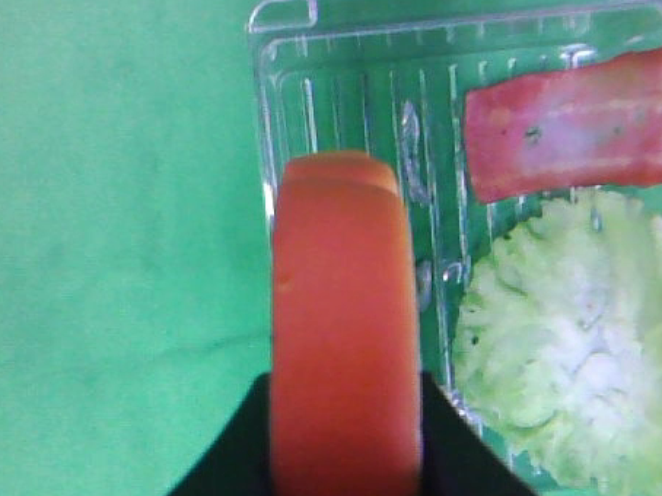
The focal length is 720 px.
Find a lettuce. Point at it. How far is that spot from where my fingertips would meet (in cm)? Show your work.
Where the fingertips would meet: at (337, 424), depth ~ 12.1 cm
Lettuce: at (585, 362), depth ~ 27.5 cm
Forward = object depth - fingertip depth = 27.5 - 12.1 = 15.4 cm
Right of the fingertips ~ 9.4 cm
Down from the fingertips ~ 1.7 cm
Distance = sqrt(forward**2 + right**2 + down**2) = sqrt(15.4**2 + 9.4**2 + 1.7**2) = 18.1 cm
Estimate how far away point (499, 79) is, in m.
0.268
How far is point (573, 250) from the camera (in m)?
0.269
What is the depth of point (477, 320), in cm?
27.6
